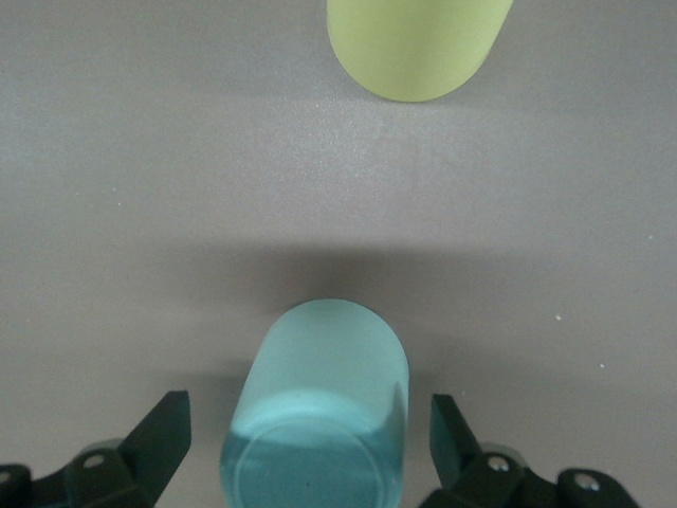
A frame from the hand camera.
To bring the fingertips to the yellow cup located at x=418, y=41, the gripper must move 4 cm to the right, 13 cm up and 1 cm back.
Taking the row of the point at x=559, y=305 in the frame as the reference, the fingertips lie below it.
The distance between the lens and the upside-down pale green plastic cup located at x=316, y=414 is 12 cm.
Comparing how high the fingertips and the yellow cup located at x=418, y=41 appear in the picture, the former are lower.
